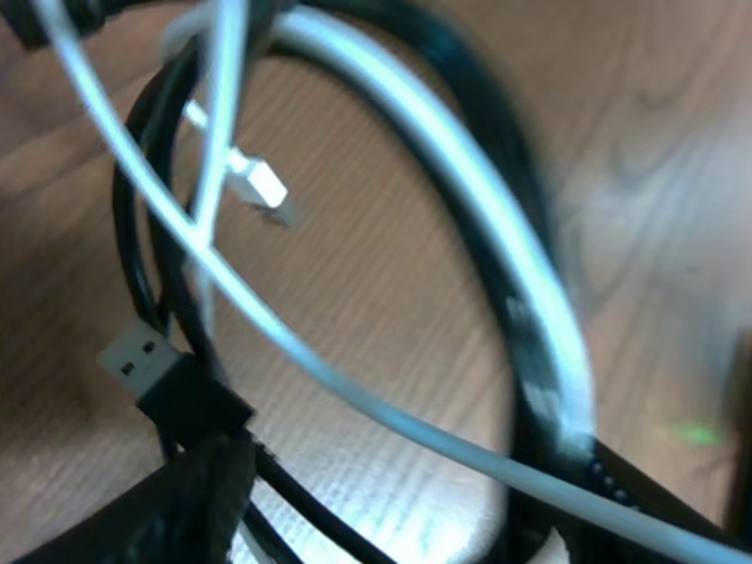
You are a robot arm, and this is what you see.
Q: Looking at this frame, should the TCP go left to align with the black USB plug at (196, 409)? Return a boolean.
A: true
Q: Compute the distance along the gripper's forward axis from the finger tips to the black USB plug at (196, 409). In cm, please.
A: 1.0 cm
